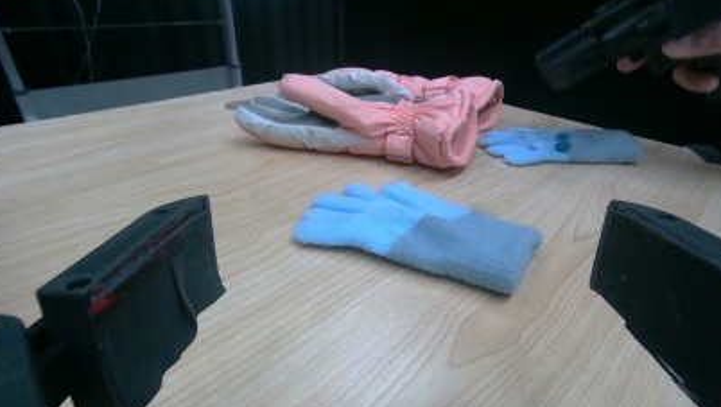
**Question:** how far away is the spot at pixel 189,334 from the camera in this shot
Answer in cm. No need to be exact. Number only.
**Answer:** 8

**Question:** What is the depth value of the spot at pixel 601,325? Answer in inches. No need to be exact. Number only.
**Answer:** 7

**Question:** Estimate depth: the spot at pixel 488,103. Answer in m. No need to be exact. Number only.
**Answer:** 0.40

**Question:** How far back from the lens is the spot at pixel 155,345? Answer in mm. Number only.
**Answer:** 71

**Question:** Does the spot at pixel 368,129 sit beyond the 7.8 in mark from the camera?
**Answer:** yep

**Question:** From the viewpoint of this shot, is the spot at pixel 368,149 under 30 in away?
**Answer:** yep

